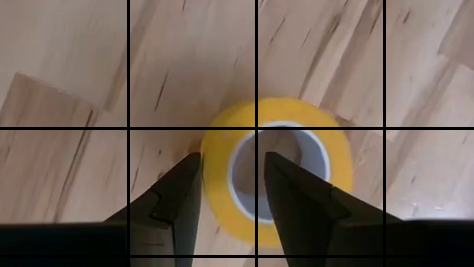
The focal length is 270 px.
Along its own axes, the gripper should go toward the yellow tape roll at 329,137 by 4 centimetres to the right and 1 centimetre up.
